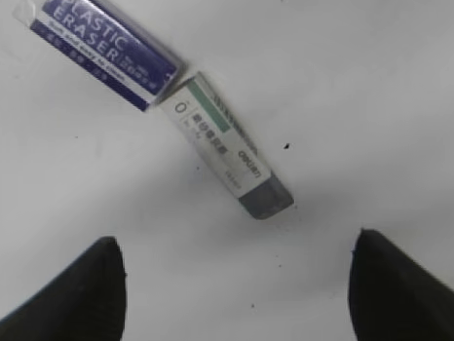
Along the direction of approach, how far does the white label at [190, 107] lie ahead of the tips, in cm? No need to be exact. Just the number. 7
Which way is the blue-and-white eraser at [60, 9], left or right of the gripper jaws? left
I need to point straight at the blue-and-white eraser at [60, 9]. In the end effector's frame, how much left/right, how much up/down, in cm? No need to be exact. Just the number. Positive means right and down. [-5, -6]
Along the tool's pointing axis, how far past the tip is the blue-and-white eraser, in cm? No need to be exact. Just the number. 6
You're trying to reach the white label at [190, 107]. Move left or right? left
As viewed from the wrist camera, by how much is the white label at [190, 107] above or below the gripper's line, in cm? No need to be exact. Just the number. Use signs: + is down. -2
